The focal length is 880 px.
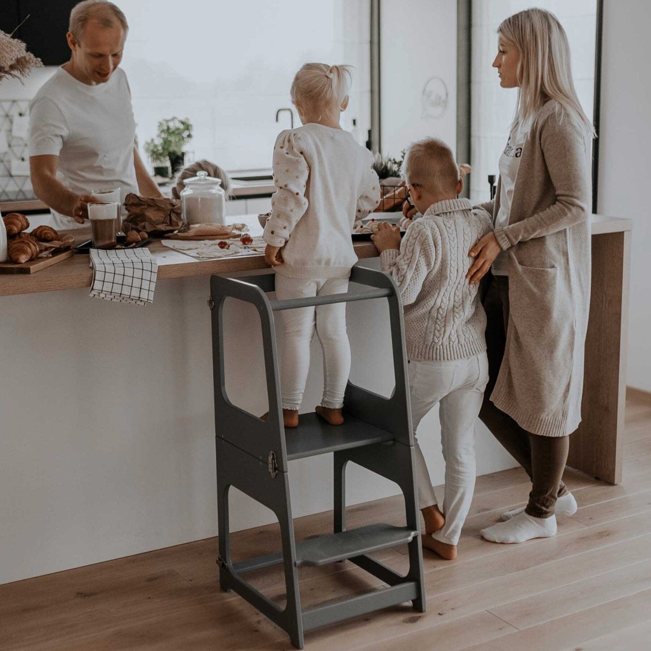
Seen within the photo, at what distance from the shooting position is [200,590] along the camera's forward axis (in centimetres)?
231

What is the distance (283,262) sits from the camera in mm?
2166

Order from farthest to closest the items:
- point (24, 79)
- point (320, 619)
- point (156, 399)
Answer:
point (24, 79)
point (156, 399)
point (320, 619)

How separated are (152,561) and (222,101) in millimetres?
3124

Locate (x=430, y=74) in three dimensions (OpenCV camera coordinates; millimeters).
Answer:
(589, -1408, 4938)

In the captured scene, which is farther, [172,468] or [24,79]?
[24,79]

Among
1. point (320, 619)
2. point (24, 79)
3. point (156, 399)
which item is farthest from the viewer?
point (24, 79)

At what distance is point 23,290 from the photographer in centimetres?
194

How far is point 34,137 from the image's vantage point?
2.82 metres

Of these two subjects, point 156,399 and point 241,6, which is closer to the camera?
point 156,399

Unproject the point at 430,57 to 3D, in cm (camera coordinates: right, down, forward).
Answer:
(59, -149, 491)

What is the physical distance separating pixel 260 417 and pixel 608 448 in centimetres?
134

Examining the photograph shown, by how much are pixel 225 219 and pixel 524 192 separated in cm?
93

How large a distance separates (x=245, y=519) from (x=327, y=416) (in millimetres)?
569

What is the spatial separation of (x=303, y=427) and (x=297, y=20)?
3440 mm

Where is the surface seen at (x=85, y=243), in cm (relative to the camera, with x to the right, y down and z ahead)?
(-62, -21, 229)

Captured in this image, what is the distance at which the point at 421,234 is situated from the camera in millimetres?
2207

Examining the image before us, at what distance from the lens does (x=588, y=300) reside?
2.45 meters

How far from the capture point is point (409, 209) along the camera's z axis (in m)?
2.53

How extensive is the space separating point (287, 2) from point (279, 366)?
329 centimetres

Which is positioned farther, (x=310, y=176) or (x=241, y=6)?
(x=241, y=6)

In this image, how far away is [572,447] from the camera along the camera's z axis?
3.08 meters

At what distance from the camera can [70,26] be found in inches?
109
